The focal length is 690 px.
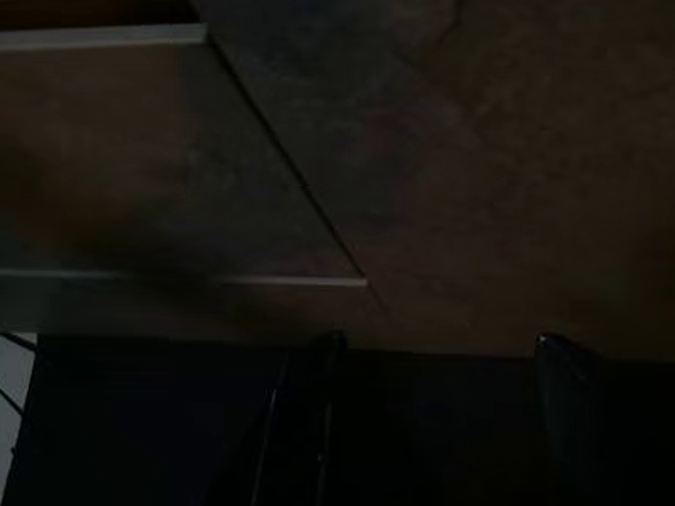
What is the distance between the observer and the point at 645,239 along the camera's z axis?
12.01 inches

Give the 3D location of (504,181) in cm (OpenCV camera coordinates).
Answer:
(6.5, -2.8, 26.1)

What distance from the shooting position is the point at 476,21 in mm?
170

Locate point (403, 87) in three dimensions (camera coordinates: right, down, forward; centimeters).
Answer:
(2.0, -4.9, 20.3)

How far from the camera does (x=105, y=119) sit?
0.244m

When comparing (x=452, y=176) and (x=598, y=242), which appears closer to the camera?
(x=452, y=176)

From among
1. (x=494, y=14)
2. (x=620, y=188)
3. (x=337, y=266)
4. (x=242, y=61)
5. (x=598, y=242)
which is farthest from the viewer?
(x=337, y=266)

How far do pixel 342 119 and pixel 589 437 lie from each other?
0.157 metres

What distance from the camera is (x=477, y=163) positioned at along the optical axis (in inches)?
9.80

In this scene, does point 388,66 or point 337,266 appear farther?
point 337,266

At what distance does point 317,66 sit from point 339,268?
8.21 inches

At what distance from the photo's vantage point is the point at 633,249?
0.319 meters

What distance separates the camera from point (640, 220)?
284mm

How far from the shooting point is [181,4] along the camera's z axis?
0.582 ft

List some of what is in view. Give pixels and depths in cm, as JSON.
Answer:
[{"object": "cabinet fronts", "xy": [523, 117], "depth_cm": 21.4}]

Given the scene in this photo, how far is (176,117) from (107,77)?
29mm

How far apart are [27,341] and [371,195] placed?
65.9cm

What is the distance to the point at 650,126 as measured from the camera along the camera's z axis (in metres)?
0.210
